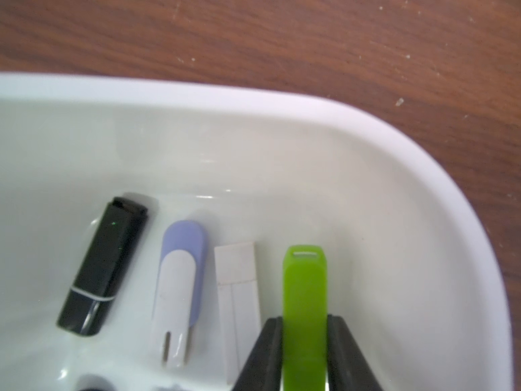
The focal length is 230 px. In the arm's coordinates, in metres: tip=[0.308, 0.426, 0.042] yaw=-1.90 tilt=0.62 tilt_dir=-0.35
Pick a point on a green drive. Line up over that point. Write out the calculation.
Green drive: at (305, 286)
Spot straight below the gripper: (296, 331)
Gap right in the picture ~ 0.004 m
Gap up in the picture ~ 0.020 m
Picture right, in the arm's axes = (cos(yaw), sin(yaw)) = (cos(-1.90), sin(-1.90)) = (-0.323, -0.946)
Picture up, in the arm's axes = (-sin(yaw), cos(yaw)) = (0.946, -0.323)
Move = gap right * picture right + gap up * picture up = 0.004 * (-0.323, -0.946) + 0.020 * (0.946, -0.323) = (0.018, -0.010) m
Goal = tip + move = (0.308, 0.426) + (0.018, -0.010) = (0.326, 0.416) m
Distance to move = sqrt(0.018**2 + (-0.010)**2) = 0.021 m
Lined up to begin with (within 0.02 m)? 0.021 >= 0.02, so no
